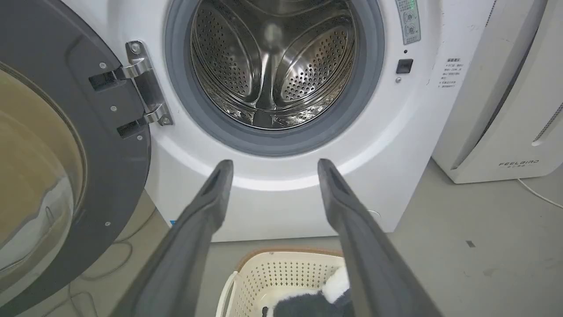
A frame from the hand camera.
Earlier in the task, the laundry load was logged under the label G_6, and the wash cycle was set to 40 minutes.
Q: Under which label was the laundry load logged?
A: G_6
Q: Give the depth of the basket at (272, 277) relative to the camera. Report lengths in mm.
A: 505
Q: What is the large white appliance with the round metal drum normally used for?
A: It is normally used for washing clothes and other laundry.
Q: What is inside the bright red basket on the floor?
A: The basket on the floor is cream-coloured rather than bright red, and it holds dark and white fabric items.
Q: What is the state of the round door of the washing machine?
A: Open
